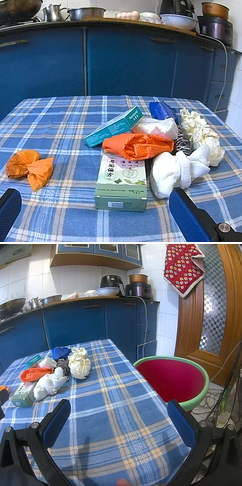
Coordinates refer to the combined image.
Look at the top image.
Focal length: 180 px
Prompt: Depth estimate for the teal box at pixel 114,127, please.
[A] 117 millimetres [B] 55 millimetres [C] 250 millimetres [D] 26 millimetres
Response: C

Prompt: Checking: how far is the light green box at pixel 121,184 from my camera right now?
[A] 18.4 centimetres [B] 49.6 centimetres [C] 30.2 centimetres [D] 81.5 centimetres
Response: A

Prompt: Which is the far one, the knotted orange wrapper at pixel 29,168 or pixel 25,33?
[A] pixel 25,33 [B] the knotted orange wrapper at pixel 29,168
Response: A

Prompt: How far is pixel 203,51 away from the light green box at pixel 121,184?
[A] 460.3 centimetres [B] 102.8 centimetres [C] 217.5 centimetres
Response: B

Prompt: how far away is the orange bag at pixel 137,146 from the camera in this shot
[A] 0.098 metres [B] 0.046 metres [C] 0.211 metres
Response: C

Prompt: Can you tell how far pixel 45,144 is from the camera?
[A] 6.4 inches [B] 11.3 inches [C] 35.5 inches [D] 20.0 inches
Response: B

